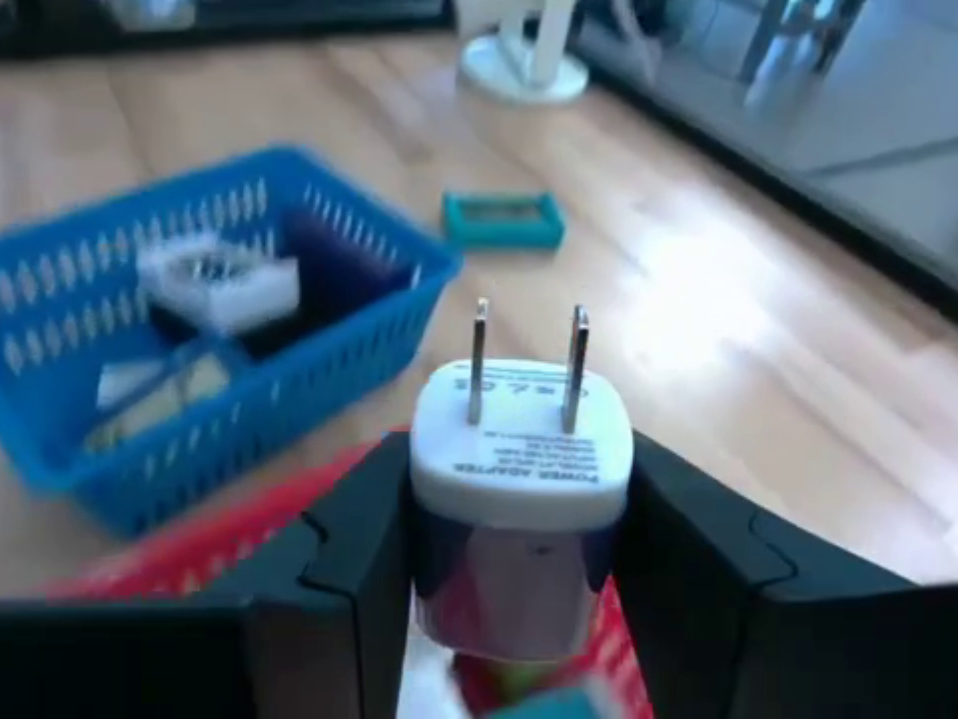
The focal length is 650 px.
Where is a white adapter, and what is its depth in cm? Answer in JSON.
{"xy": [521, 422], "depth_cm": 8.7}
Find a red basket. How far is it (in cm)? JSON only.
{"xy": [196, 546], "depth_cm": 15.7}
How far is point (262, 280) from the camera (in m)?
0.23
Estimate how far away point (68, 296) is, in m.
0.24
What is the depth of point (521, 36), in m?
0.49
